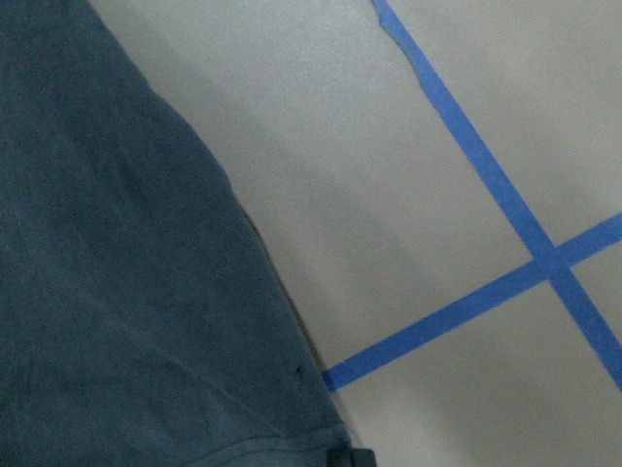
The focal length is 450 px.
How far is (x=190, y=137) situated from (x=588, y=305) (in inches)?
7.61

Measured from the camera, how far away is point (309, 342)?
214 millimetres

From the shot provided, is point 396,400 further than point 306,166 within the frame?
No

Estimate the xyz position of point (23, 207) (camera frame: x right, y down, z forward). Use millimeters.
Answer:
(-143, -12, 223)

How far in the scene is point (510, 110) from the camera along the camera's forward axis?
20.7cm

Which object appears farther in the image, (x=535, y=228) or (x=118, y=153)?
(x=118, y=153)

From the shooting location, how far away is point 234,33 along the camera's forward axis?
0.251 metres

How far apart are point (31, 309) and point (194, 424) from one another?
3.86 inches

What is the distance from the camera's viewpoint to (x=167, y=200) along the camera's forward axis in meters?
0.212

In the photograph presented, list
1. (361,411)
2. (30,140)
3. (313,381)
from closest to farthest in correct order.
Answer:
(313,381), (361,411), (30,140)

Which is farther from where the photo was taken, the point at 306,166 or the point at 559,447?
the point at 306,166

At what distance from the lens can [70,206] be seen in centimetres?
22.1

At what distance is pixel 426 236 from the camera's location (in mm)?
208

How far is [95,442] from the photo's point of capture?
0.203 m

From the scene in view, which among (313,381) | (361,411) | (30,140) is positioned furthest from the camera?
(30,140)

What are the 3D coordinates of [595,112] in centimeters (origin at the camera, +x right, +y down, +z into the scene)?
(12.5, -5.3, 19.8)

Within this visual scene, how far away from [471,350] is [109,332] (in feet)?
0.540

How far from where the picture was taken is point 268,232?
0.228 m

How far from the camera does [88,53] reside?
233 millimetres

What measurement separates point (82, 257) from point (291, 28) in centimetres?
15.9

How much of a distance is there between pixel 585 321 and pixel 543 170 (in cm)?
6.7

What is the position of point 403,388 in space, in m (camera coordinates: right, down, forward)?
(0.041, 0.070, 0.200)
